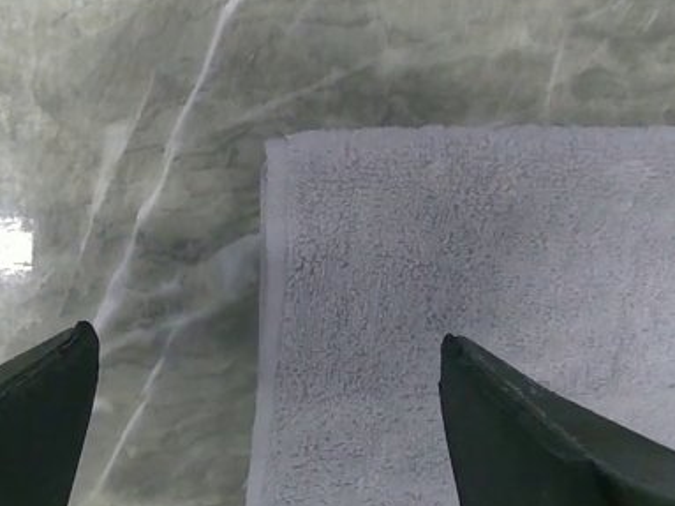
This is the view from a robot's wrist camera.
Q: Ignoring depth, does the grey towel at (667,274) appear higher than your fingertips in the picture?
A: yes
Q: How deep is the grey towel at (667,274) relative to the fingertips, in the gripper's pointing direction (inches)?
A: 2.0 in
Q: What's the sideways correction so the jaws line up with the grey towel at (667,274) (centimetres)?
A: 11.8 cm right
